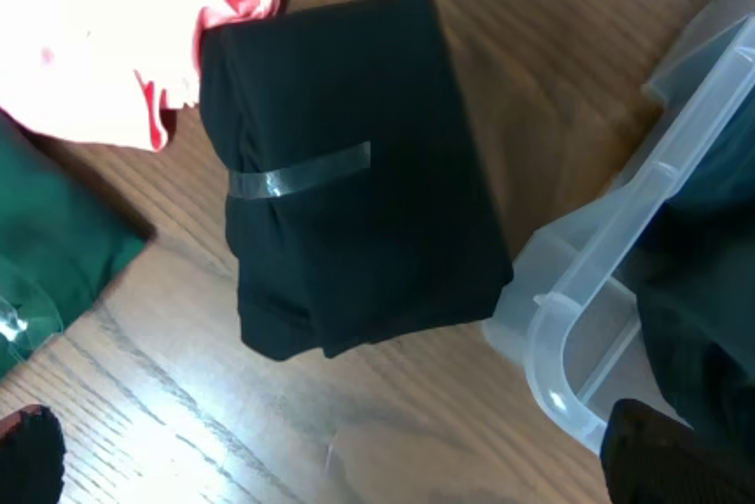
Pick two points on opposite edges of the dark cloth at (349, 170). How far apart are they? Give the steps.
Physical size ≈ 16.4 cm
Opposite edges: (316, 9), (384, 338)
Size in pixels = √((384 − 316)² + (338 − 9)²) = 336 px
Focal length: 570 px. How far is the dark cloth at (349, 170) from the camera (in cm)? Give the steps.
Distance = focal length × physical size ÷ size in pixels = 570 × 16.4 ÷ 336 = 27.8 cm
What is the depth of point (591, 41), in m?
0.329
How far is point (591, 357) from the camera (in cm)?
31.4
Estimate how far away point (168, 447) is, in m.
0.305
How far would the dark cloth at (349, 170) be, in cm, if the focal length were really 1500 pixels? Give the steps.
Distance = focal length × physical size ÷ size in pixels = 1500 × 16.4 ÷ 336 = 73.2 cm
